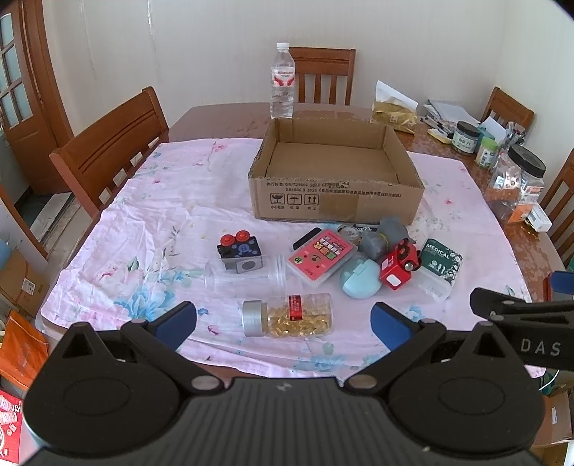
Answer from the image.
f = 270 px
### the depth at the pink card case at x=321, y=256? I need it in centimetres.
33.4 centimetres

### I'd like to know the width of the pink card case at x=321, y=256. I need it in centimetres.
5.5 centimetres

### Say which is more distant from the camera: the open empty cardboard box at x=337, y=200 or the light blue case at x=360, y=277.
the open empty cardboard box

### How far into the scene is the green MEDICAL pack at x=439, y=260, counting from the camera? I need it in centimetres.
29.7 centimetres

